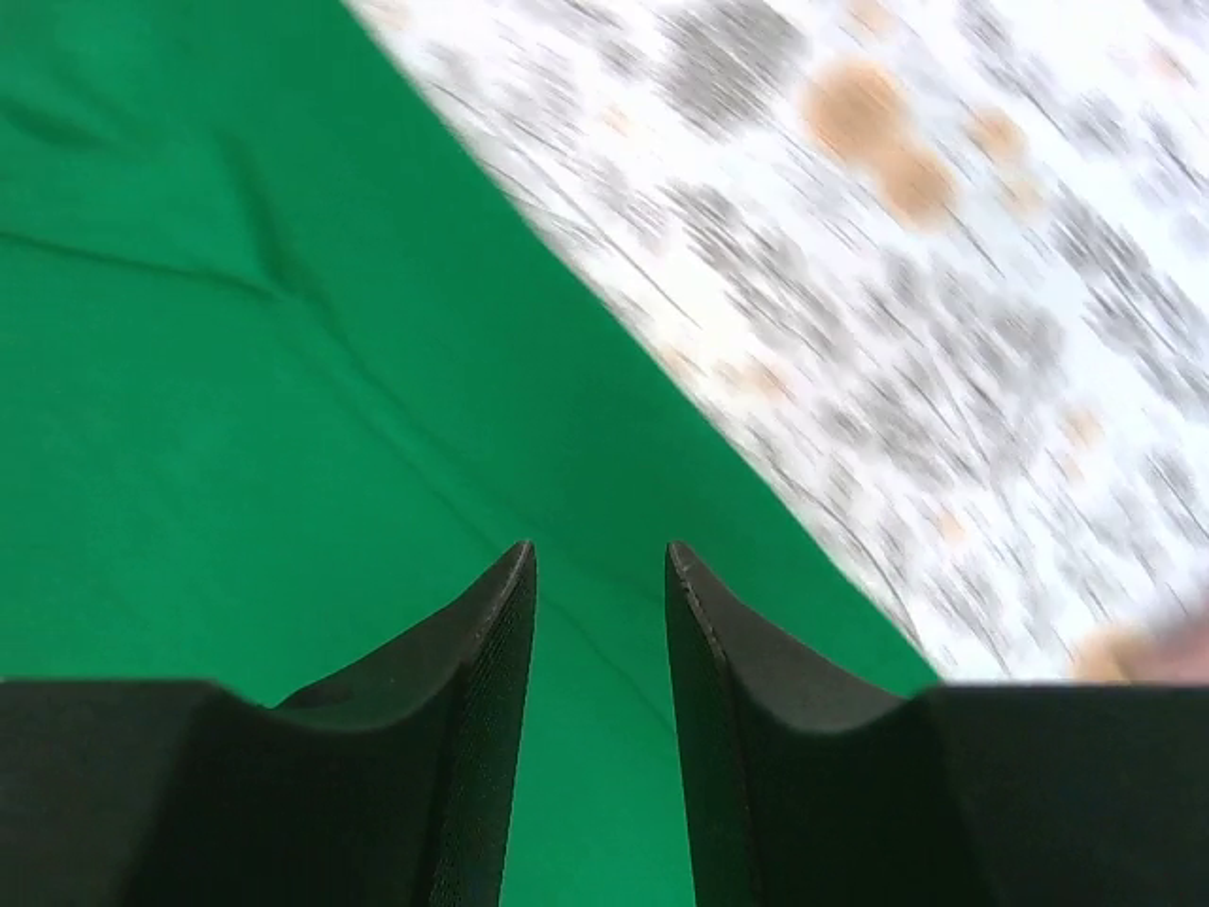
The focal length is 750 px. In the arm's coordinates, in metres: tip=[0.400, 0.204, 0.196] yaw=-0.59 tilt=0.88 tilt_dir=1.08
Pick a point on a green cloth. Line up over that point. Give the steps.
Green cloth: at (305, 376)
Where the gripper would land: (654, 504)
Offset right in the image ≈ -0.161 m
Offset up in the image ≈ 0.057 m
Image right, in the arm's axes = (cos(yaw), sin(yaw)) = (cos(-0.59), sin(-0.59)) = (0.831, -0.556)
Image up, in the arm's axes = (-sin(yaw), cos(yaw)) = (0.556, 0.831)
Move = offset right * image right + offset up * image up = -0.161 * (0.831, -0.556) + 0.057 * (0.556, 0.831) = (-0.102, 0.137) m
New position = tip + move = (0.400, 0.204) + (-0.102, 0.137) = (0.298, 0.341) m
Length of the move = sqrt((-0.102)^2 + 0.137^2) = 0.171 m
Lined up before the move (within 0.02 m)? 0.171 >= 0.02, so no
